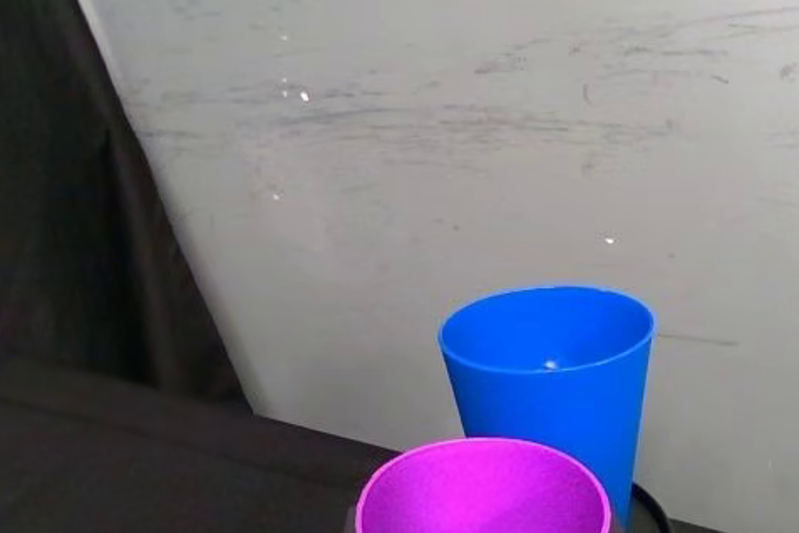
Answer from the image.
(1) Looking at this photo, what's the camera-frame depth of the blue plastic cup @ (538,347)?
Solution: 22.5 cm
